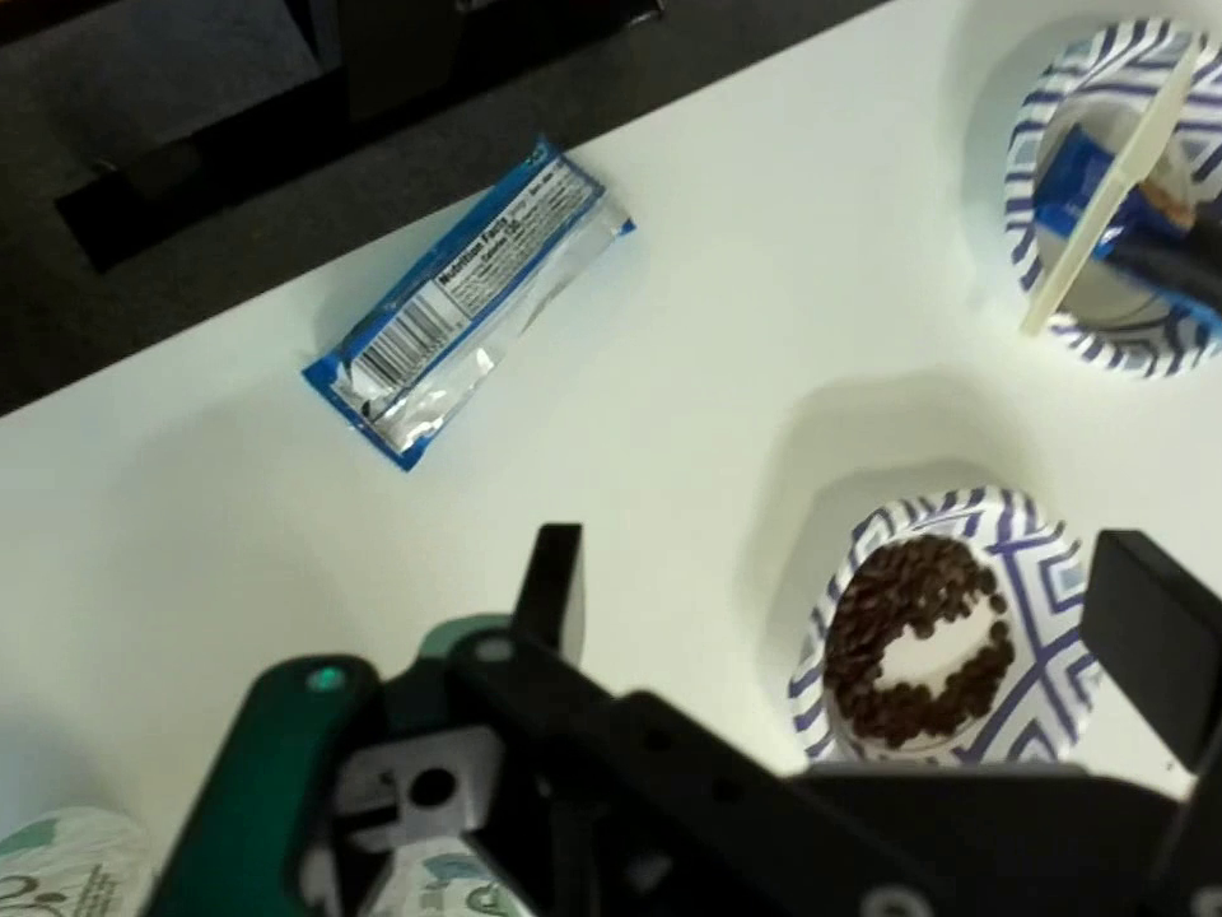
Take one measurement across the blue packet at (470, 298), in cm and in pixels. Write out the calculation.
Real span ≈ 4.3 cm
Edge pixels: (425, 255), (515, 341)
Span in the image = sqrt((515 - 425)^2 + (341 - 255)^2) = 124 px
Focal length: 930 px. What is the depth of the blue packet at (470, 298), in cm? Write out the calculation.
Depth = focal length * real span / span in the image = 930 * 4.3 / 124 = 32.2 cm
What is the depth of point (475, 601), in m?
0.36
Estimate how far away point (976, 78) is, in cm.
40.1
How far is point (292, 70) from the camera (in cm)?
99.4
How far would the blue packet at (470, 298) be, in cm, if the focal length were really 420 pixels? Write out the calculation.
Depth = focal length * real span / span in the image = 420 * 4.3 / 124 = 14.6 cm
